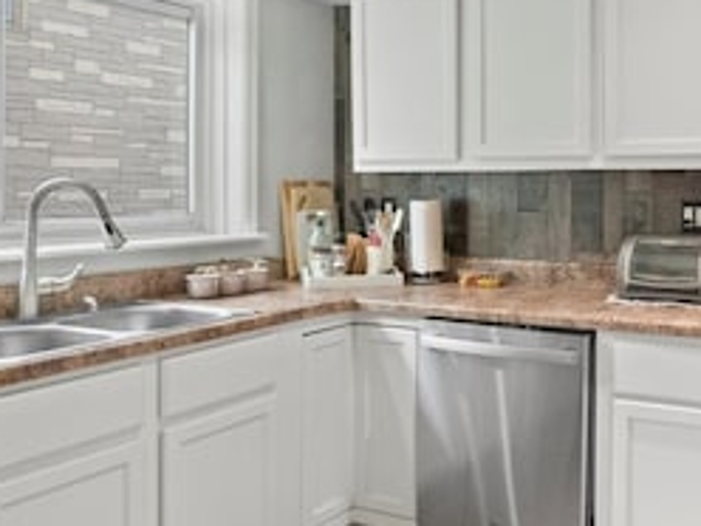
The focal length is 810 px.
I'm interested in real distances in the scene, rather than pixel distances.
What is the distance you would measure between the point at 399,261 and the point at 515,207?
0.56 m

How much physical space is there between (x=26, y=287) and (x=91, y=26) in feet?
3.20

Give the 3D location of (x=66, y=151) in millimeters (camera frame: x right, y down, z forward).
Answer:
(-905, -395, 3065)

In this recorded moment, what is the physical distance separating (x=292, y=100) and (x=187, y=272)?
86cm

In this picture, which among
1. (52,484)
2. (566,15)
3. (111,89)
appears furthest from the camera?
(111,89)

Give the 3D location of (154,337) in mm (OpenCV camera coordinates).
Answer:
(-472, 182, 2348)

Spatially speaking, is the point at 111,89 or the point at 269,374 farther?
the point at 111,89

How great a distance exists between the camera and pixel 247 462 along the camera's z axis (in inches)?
105

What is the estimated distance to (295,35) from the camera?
358 centimetres

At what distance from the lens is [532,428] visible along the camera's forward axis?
8.31 feet

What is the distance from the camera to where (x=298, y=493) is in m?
2.85

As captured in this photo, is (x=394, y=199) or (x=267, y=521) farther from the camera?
(x=394, y=199)

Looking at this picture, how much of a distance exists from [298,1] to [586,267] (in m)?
1.69

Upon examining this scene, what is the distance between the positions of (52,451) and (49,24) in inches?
59.3

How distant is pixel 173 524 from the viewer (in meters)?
2.47

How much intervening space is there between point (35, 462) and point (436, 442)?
1.17m

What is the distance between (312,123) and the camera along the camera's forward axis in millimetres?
3679

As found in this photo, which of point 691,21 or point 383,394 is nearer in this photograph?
point 691,21

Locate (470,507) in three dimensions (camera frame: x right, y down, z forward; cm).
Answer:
(41, 79, 272)

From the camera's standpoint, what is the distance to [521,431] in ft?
8.40

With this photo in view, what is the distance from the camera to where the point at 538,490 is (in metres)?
2.54

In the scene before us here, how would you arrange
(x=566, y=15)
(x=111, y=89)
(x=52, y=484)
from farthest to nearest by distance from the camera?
(x=111, y=89) → (x=566, y=15) → (x=52, y=484)

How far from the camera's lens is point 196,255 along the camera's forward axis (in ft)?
10.8
